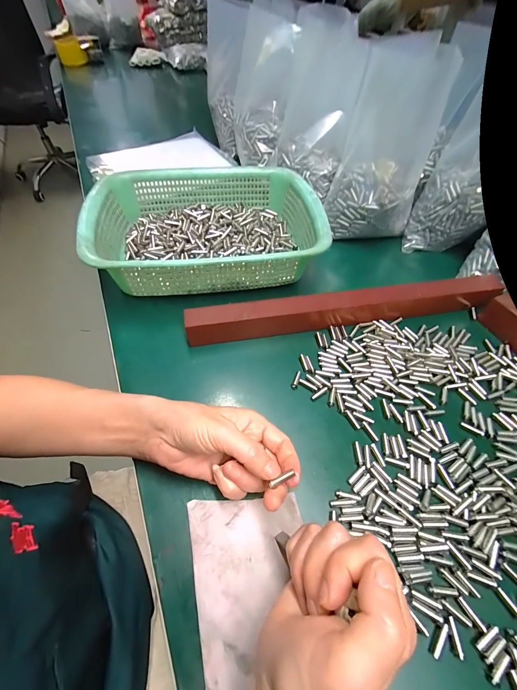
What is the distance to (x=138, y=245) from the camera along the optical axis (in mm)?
403

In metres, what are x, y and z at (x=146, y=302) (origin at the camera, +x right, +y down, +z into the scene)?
(-0.144, -0.055, 0.367)

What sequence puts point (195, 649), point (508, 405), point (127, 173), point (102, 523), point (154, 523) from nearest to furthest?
point (195, 649) < point (154, 523) < point (508, 405) < point (102, 523) < point (127, 173)

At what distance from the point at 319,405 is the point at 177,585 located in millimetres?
189

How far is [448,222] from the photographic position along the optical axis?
0.41 meters

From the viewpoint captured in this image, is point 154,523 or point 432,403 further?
point 432,403

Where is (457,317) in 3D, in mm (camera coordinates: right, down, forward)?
(262, -35, 373)

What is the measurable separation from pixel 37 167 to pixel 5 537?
257.5 cm

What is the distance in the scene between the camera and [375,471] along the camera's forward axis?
0.26 metres

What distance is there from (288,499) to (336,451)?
0.06m

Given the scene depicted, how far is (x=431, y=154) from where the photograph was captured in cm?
44.0

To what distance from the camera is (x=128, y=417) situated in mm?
234

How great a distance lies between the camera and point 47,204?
186.0 cm

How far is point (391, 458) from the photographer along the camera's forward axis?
0.864 ft

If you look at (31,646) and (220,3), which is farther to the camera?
(220,3)

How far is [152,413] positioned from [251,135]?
53.3 cm

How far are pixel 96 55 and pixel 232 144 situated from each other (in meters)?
0.81

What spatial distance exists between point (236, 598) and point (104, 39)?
1.71m

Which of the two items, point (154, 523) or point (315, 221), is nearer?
point (154, 523)

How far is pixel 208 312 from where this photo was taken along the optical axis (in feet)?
1.04

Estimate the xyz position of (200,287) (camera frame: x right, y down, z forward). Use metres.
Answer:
(-0.073, -0.073, 0.362)

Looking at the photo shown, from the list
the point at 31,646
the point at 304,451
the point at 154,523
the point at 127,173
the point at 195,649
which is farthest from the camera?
the point at 127,173

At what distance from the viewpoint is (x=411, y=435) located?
277 mm
